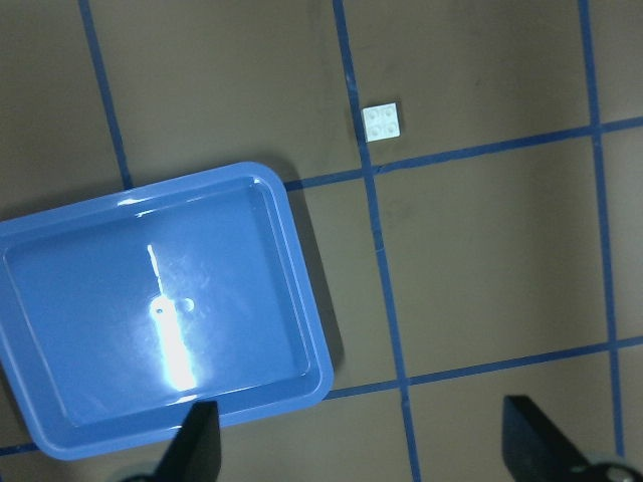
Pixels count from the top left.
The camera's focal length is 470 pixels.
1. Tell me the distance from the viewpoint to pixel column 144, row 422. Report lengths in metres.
about 0.513 metres
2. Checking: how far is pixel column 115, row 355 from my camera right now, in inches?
about 20.3 inches
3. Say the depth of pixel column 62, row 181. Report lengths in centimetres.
about 48.2 centimetres
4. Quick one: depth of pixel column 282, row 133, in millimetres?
about 474 millimetres
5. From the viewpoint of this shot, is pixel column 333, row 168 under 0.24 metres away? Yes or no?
no
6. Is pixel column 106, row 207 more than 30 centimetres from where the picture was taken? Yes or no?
yes
